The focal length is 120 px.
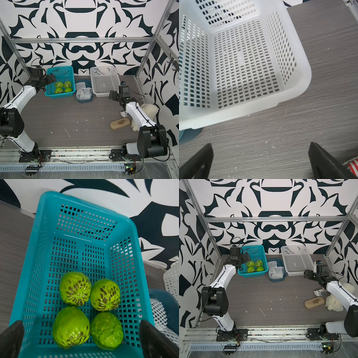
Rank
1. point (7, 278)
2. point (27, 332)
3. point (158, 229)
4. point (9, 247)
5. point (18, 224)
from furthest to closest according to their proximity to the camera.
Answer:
point (158, 229) → point (18, 224) → point (9, 247) → point (7, 278) → point (27, 332)

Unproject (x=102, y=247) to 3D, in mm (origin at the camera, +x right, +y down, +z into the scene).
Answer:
(41, -67, 398)

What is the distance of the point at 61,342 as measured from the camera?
0.218 meters

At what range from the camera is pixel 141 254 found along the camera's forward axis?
30.8 centimetres

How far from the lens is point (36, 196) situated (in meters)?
0.292

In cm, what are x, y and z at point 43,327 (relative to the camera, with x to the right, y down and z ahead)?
(-10.2, 12.1, 26.0)

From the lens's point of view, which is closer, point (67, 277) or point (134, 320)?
point (67, 277)

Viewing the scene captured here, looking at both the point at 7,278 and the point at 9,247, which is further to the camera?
the point at 9,247

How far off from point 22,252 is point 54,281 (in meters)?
0.111

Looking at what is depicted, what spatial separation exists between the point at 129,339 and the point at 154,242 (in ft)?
0.968

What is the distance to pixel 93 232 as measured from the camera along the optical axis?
35.7 cm

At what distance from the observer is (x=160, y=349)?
79 millimetres

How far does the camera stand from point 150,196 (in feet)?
0.925

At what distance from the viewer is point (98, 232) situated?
14.13 inches

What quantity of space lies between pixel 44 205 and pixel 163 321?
15.43 inches

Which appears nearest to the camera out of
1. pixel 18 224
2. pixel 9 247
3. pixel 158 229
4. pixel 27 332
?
pixel 27 332

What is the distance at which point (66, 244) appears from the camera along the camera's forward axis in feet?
1.139

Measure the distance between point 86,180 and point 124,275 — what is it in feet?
0.786

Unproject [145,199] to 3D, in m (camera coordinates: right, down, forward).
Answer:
(0.133, -0.157, 0.289)

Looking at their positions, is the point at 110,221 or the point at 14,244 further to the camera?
the point at 110,221

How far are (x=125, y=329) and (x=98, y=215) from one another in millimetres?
272

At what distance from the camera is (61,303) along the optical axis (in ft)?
0.961

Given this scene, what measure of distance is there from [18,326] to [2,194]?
36.4 centimetres
